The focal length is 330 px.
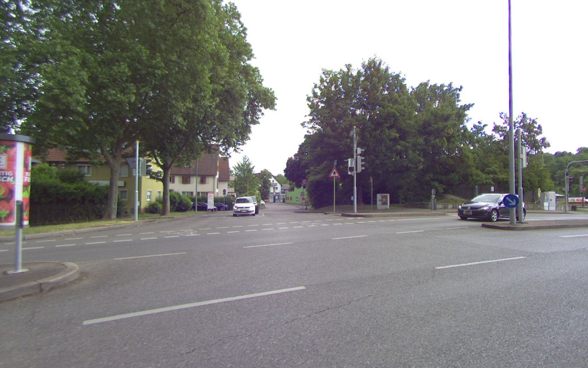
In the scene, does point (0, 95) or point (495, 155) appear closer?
point (0, 95)

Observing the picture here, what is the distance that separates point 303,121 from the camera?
36.4 meters

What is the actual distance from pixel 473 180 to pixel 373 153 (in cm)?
975

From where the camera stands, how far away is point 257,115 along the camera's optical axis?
28.8 metres

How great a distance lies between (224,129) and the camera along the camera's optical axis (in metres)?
24.0

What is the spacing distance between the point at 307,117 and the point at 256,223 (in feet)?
79.0

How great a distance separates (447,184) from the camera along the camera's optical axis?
32734mm

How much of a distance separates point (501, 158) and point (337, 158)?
17.3 m

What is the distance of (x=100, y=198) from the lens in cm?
3040

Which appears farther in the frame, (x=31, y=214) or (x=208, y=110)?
(x=31, y=214)

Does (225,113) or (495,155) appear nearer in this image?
(225,113)

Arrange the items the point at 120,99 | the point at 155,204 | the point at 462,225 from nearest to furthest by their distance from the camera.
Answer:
1. the point at 462,225
2. the point at 120,99
3. the point at 155,204

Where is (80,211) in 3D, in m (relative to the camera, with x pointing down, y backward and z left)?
(2.32, -28.73, 19.08)

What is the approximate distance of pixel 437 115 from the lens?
104 feet

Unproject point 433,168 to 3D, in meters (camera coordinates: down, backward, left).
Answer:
(-1.53, -33.72, -14.42)

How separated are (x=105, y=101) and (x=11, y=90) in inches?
204

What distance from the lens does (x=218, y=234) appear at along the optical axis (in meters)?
10.1

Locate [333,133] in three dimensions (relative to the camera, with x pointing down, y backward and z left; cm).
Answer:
(-462, -3117, -378)

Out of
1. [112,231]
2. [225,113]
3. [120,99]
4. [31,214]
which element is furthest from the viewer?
[31,214]

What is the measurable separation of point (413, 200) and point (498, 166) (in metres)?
9.00

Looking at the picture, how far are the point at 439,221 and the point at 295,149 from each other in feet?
164

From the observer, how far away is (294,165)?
58.0m

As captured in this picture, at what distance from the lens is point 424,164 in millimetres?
34185
